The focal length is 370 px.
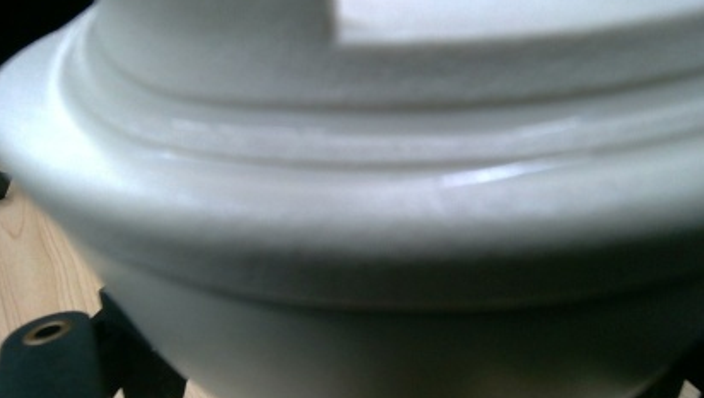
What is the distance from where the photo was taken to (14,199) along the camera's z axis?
271 millimetres

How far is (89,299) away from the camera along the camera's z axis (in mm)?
192

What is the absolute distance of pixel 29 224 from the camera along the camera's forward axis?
0.811 feet

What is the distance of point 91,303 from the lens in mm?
190

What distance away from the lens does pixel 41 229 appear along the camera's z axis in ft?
0.794

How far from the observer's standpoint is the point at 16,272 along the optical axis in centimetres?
21.3
